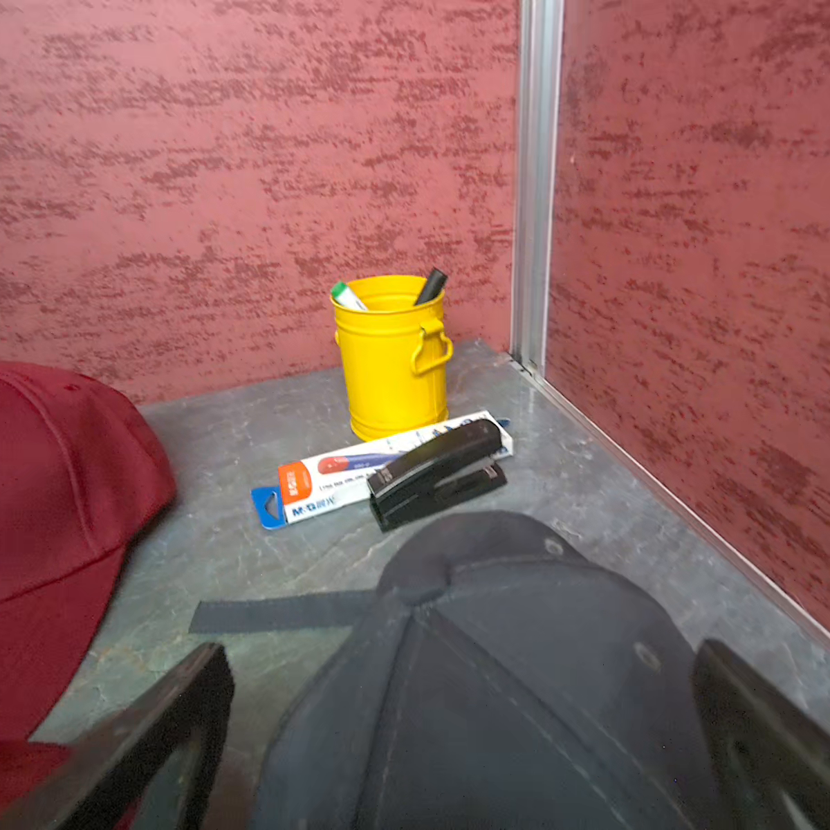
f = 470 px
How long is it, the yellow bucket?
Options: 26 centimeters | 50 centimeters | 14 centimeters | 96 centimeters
14 centimeters
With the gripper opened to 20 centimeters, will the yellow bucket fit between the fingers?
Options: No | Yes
Yes
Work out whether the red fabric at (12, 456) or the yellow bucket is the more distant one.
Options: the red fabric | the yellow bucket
the yellow bucket
